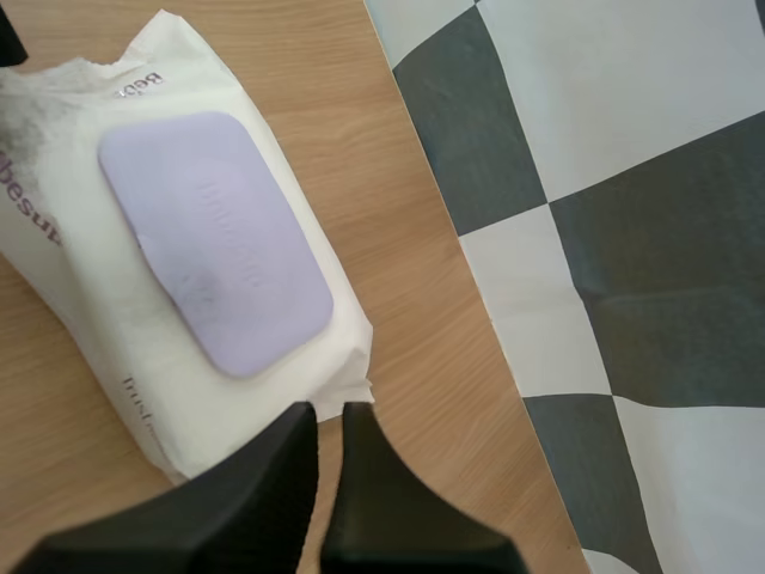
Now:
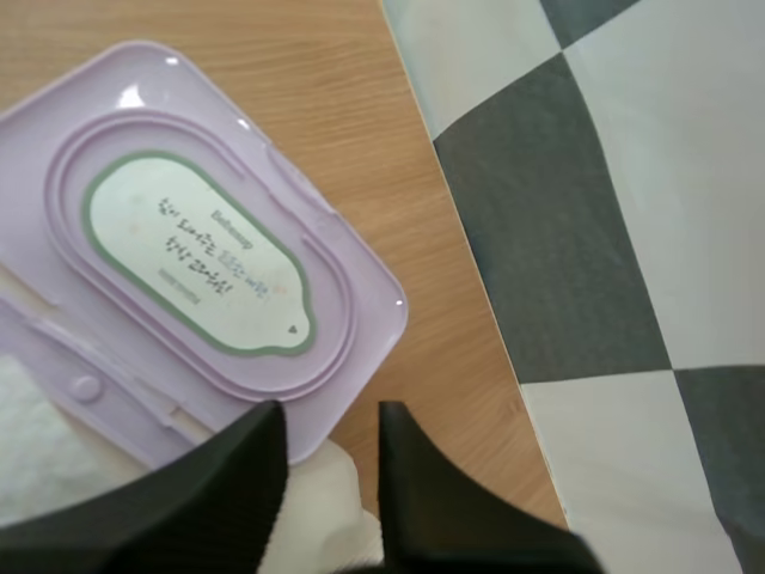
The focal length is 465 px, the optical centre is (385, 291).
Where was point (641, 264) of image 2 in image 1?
[527, 139]
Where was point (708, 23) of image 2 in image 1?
out of view
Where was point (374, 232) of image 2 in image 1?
[359, 127]
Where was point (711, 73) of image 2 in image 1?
[556, 18]
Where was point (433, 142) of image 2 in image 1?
[392, 70]
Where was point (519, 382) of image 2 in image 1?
[458, 234]
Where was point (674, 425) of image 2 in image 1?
[551, 239]
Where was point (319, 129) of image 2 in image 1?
[319, 56]
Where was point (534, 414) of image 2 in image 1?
[468, 256]
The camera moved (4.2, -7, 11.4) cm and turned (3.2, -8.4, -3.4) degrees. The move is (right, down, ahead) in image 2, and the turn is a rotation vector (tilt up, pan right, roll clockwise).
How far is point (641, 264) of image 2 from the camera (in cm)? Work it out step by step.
Same point in image 1: (527, 139)
Lens distortion: small
With the camera's turn undone = (527, 139) rotated by (-3.2, 8.4, 3.4) degrees = (611, 170)
Disparity in y = 170 - 264 = -94 px
Pixels from centre = 170 - 291 = -121 px
Depth = (focal length * move down - pixels from centre * move ahead) / disparity = (465 * (-7) - (-121) * 11.4) / (-94) = (-3255 - (-1379.4)) / (-94) = -1875.6 / (-94) = 20.0 cm
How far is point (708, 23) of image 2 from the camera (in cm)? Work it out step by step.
Same point in image 1: out of view, so can't triangulate
Estimated depth ≈ 15.8 cm
